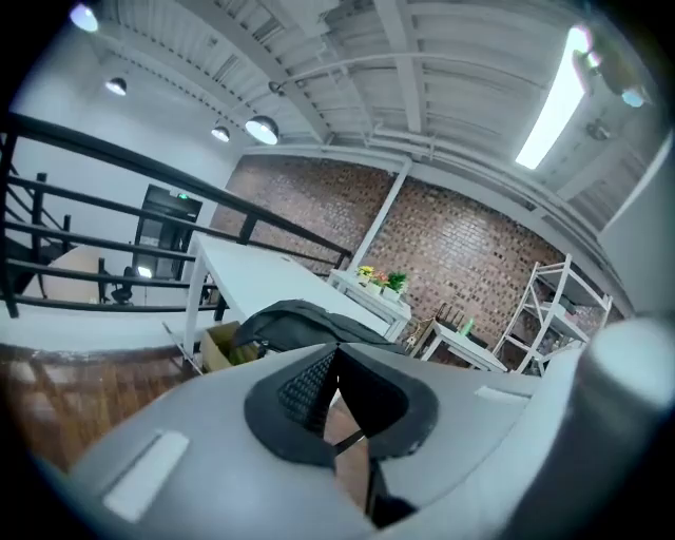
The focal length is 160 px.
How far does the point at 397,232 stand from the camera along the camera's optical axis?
2.055 m

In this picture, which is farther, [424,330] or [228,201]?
[424,330]

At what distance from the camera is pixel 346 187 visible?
2.489 meters

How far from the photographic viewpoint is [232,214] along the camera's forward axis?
4.091m

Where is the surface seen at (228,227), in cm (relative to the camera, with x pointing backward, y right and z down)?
(-410.8, -324.3, -117.1)

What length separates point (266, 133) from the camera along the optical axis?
5.414 feet

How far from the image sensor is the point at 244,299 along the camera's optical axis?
0.369 m

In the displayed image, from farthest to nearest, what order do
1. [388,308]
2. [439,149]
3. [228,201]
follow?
1. [439,149]
2. [388,308]
3. [228,201]

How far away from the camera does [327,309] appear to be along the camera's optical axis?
1.884 feet

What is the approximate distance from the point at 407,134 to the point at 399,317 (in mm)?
2086

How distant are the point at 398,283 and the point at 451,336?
751 millimetres

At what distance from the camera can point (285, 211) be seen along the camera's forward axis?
3053mm

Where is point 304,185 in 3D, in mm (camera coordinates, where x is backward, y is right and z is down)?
(-2917, -665, -1621)

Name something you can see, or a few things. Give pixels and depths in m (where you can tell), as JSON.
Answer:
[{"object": "cardboard box", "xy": [215, 343]}, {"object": "bag", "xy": [301, 316], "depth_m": 0.306}]

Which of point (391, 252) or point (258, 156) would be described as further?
point (258, 156)

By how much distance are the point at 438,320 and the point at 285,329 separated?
189.7 cm

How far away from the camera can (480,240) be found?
1.567m

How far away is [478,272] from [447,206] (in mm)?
932
